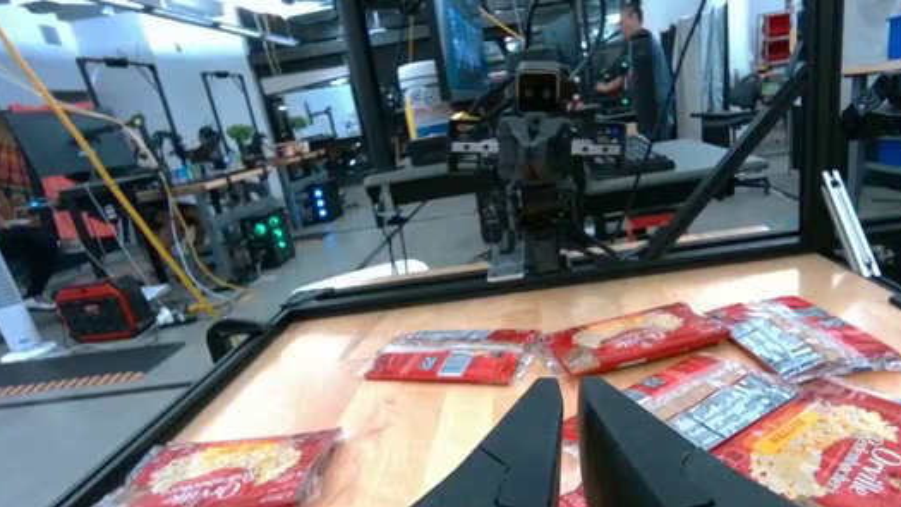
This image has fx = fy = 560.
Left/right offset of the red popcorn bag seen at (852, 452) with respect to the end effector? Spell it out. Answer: Twenty centimetres to the right
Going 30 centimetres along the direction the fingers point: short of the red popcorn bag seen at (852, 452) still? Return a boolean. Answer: False
